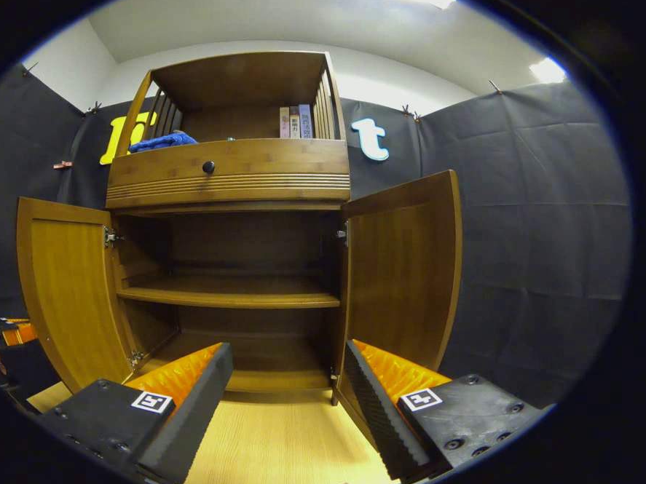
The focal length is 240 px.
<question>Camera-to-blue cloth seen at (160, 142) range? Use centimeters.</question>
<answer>41.0 cm</answer>
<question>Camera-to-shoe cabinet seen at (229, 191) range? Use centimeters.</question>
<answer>41.2 cm</answer>
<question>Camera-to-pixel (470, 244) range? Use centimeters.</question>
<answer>90.6 cm</answer>
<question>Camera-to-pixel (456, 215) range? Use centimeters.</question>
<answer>20.1 cm</answer>
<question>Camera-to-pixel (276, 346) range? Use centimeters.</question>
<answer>76.4 cm</answer>
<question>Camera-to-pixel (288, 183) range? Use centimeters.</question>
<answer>43.4 cm</answer>
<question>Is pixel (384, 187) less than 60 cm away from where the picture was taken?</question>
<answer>no</answer>
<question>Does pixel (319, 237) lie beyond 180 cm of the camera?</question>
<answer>no</answer>
